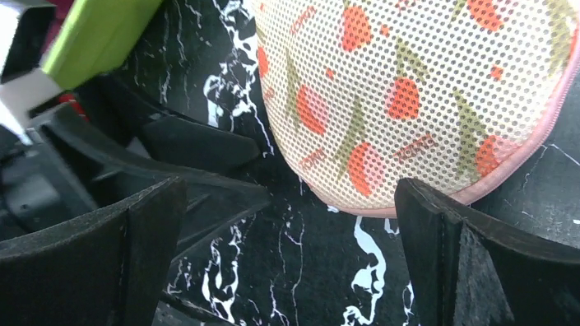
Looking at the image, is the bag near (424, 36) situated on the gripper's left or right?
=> right
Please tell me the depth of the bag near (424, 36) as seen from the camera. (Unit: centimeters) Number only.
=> 16.5
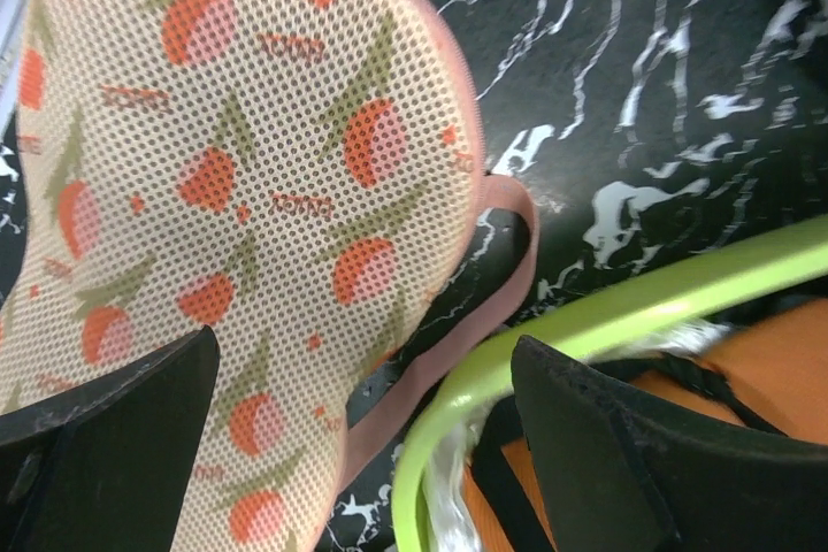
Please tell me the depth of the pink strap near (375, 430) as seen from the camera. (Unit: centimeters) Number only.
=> 24.8
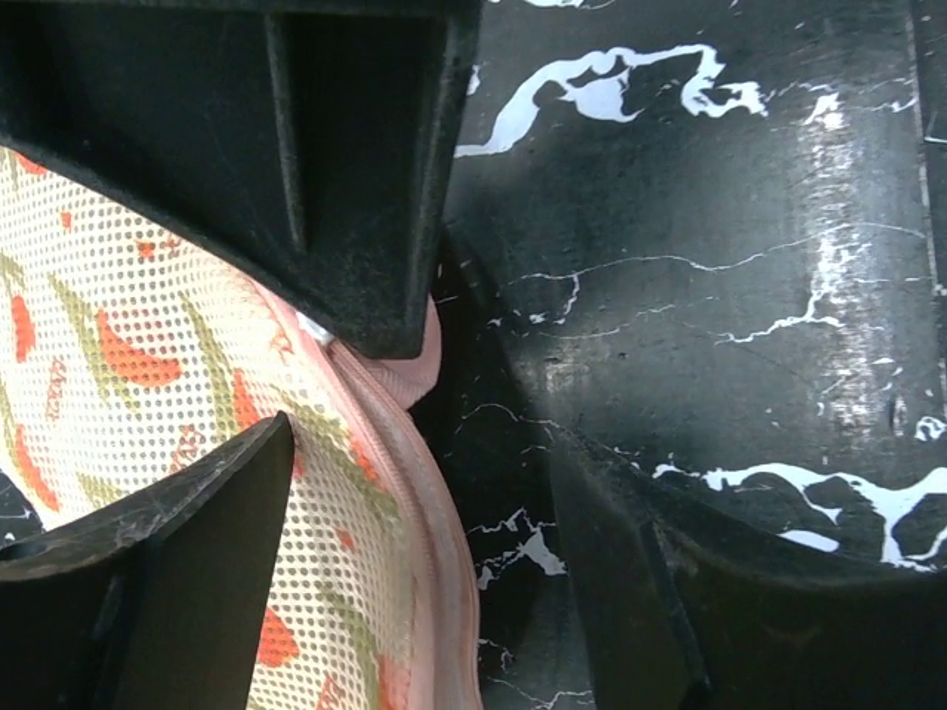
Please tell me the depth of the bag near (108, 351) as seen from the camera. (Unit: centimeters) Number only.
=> 17.7
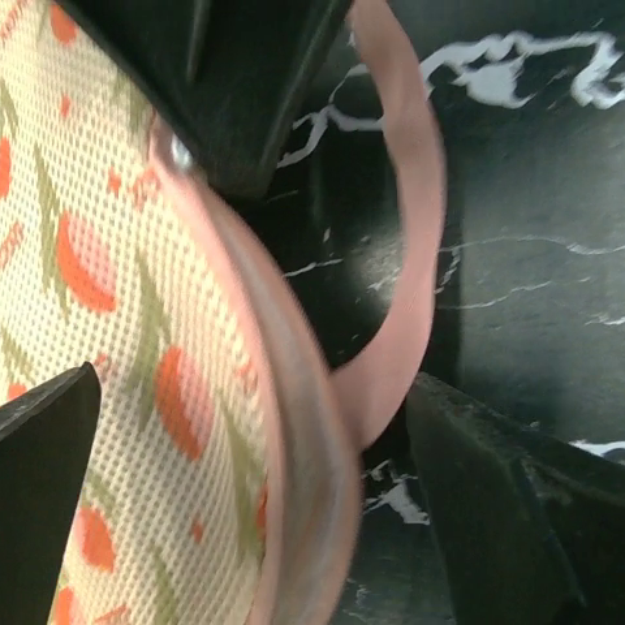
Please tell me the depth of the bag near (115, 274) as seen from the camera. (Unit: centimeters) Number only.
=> 15.0
